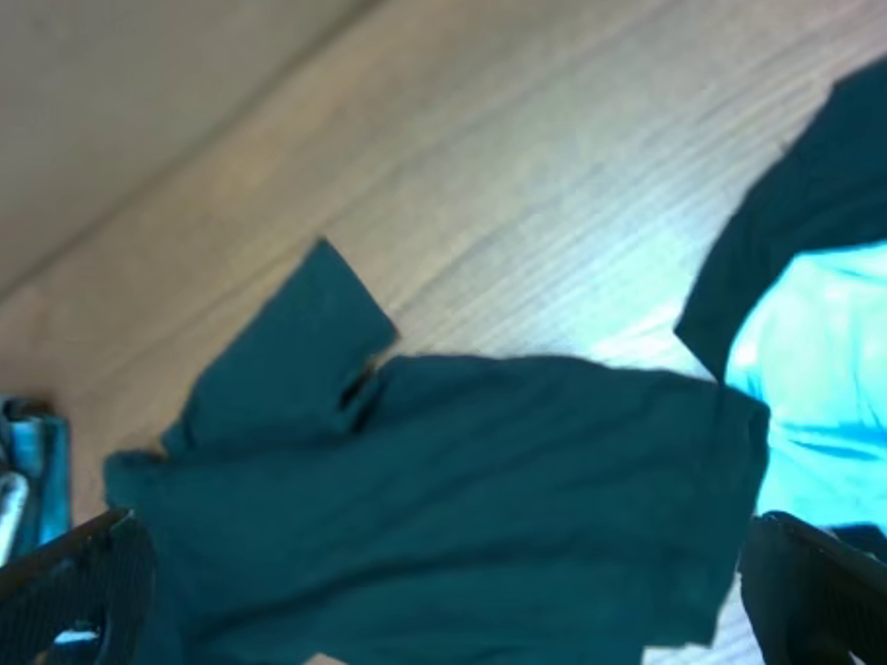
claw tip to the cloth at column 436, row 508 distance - 16.7 inches
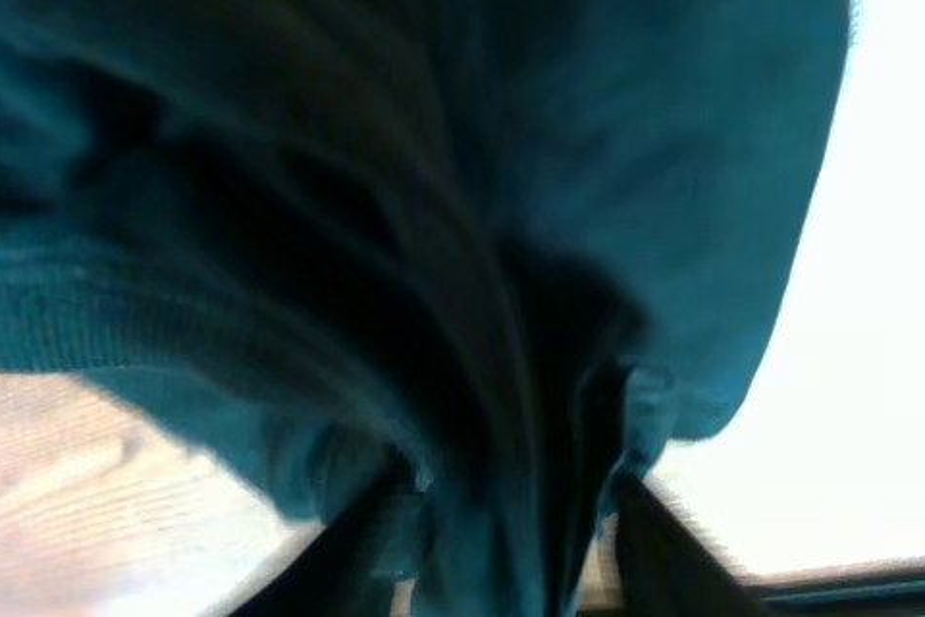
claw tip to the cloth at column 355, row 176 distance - 2.7 inches
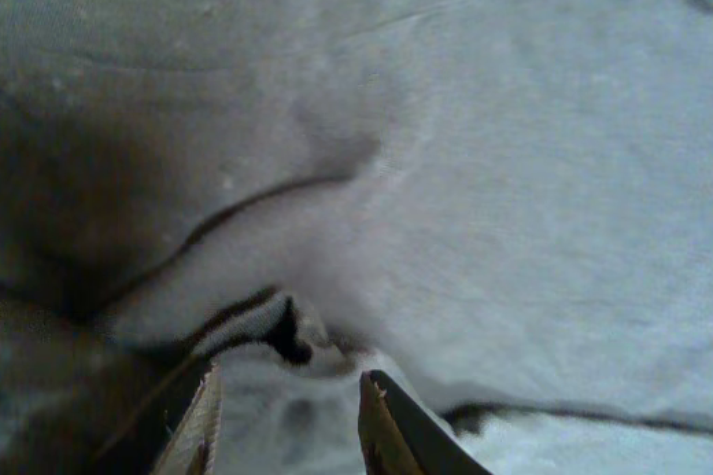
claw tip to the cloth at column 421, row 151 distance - 3.1 inches
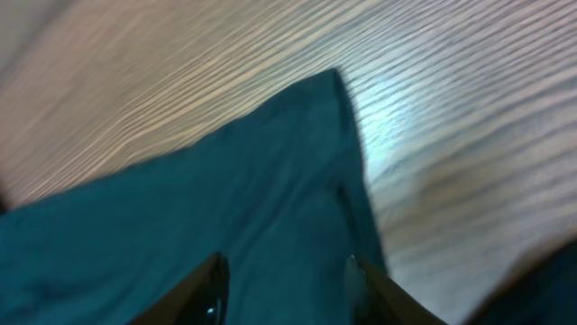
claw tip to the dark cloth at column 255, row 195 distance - 4.5 inches
